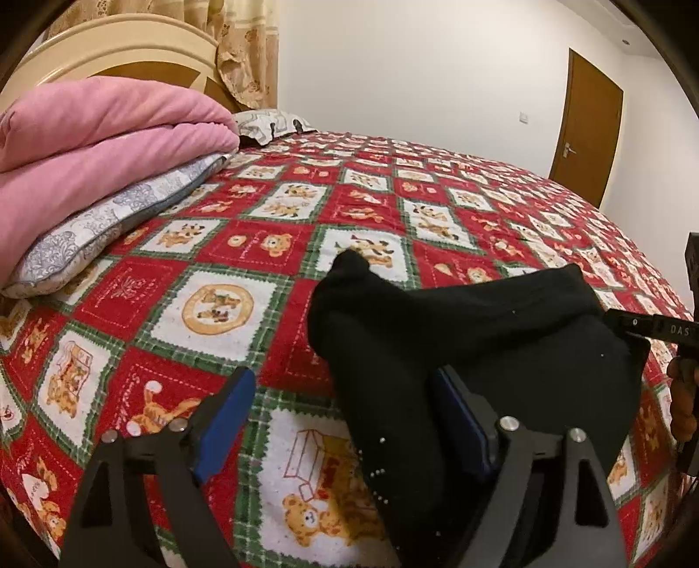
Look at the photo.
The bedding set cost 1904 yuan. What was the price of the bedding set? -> The bedding set cost 1904 yuan.
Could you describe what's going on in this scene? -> Two grippers reach over a bed with a red and white patchwork-style cover printed with teddy bears, and a black piece of fabric is being held up. Folded pink bedding and a patterned pillow lie on the left near a curved headboard. Behind the bed are plain white walls and a brown door.
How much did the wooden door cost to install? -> Can't tell from the photo.
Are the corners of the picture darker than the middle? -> Yes, the corners are dark.
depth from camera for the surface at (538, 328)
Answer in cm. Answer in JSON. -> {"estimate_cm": 12.5}
